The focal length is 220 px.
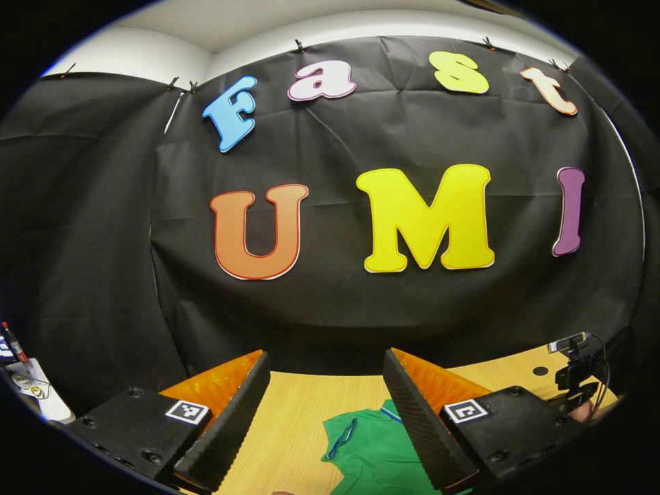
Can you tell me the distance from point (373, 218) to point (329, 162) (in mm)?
194

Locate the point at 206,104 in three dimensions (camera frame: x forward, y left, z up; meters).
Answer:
(0.587, 0.490, 0.646)

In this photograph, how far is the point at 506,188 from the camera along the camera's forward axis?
1.405 feet

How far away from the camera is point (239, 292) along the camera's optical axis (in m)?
0.549

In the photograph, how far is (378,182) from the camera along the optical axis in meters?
0.481

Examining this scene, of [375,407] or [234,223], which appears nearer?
[375,407]

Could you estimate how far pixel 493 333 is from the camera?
471 mm

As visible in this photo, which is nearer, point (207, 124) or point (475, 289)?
point (475, 289)

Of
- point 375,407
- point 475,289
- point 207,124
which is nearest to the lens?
point 375,407

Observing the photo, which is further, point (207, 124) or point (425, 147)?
point (207, 124)

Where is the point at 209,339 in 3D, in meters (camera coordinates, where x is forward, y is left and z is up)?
(0.584, 0.396, -0.338)

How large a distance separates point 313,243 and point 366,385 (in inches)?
17.13

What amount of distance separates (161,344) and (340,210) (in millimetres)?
776

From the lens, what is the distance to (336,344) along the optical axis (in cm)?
52.6

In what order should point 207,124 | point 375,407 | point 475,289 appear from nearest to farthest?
1. point 375,407
2. point 475,289
3. point 207,124

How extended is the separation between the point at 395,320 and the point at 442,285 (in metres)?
0.151

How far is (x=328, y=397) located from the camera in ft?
1.358

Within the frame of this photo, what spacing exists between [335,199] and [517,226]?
502mm

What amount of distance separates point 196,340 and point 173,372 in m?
0.199

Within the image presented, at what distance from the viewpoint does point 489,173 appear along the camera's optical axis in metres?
0.428

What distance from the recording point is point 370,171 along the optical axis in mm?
484

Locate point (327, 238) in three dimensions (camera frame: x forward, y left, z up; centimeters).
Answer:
(51.1, 0.6, 2.4)

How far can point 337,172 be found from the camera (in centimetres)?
50.6
